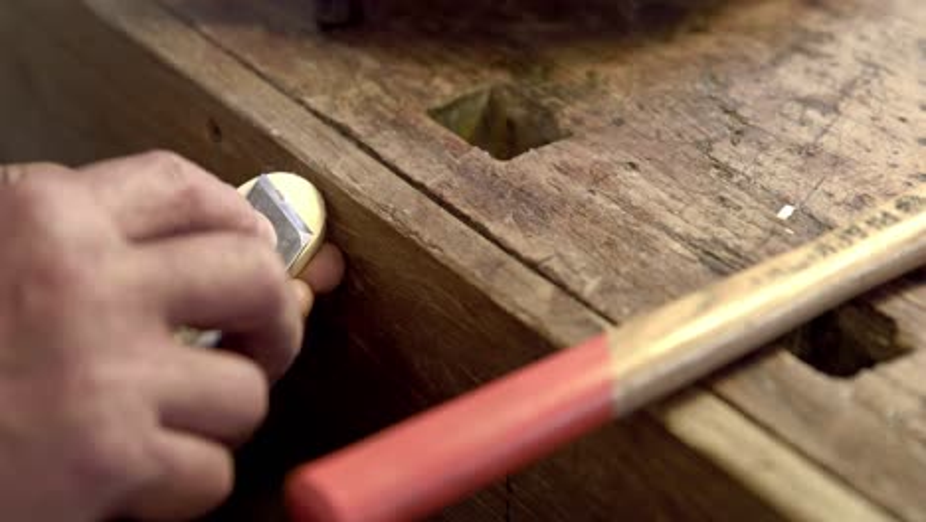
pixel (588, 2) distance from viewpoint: 553 mm
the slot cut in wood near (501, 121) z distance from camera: 504 mm
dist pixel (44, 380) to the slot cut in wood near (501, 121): 209 mm
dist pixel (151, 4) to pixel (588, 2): 144 mm
